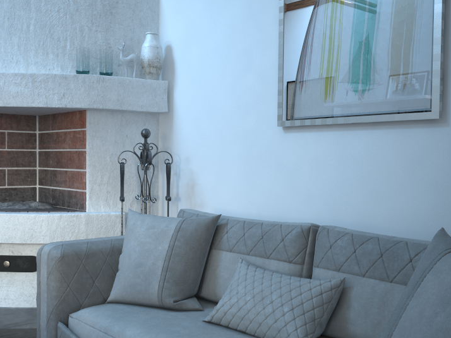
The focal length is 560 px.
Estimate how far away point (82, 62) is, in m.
3.769
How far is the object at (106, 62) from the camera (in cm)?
388.0
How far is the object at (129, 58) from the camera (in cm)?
393.9
